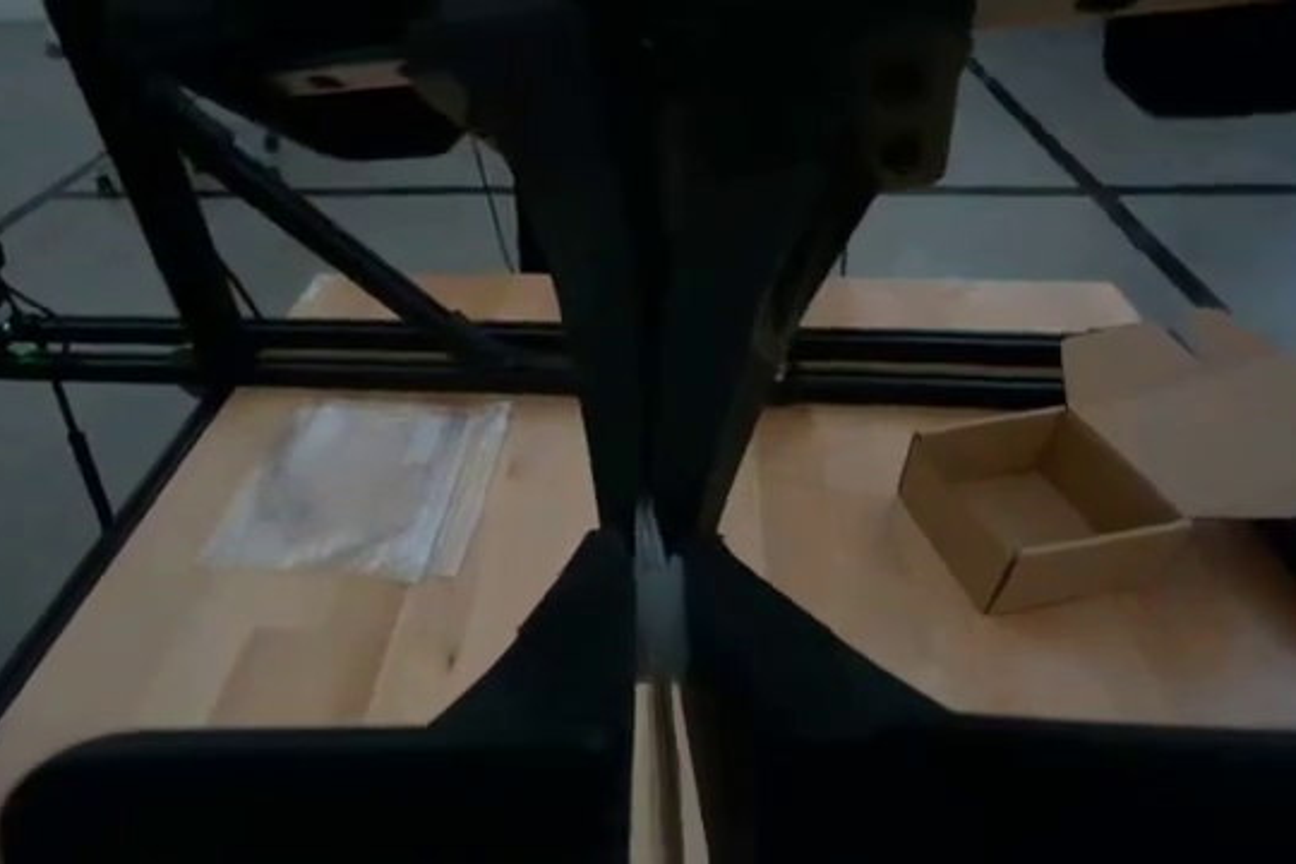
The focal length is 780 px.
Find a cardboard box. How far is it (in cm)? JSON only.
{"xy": [1054, 495], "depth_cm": 49.8}
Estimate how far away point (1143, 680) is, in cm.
40.2
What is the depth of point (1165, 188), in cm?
231.2
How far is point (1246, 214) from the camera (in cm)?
218.2
